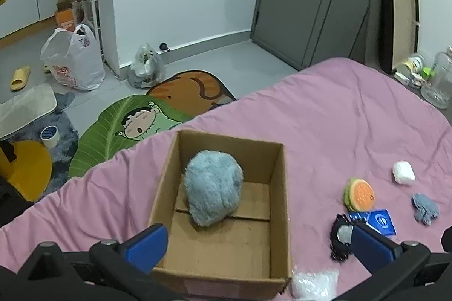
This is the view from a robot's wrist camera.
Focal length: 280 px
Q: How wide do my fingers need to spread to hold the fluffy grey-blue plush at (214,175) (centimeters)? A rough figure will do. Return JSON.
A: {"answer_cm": 7}
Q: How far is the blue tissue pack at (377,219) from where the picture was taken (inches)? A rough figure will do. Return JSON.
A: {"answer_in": 16}
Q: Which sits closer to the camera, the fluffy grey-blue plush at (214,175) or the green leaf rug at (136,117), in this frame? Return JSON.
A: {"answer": "fluffy grey-blue plush"}
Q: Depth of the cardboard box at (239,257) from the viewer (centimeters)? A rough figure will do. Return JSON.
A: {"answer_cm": 36}
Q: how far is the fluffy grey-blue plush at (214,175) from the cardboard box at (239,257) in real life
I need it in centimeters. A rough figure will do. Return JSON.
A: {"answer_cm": 12}
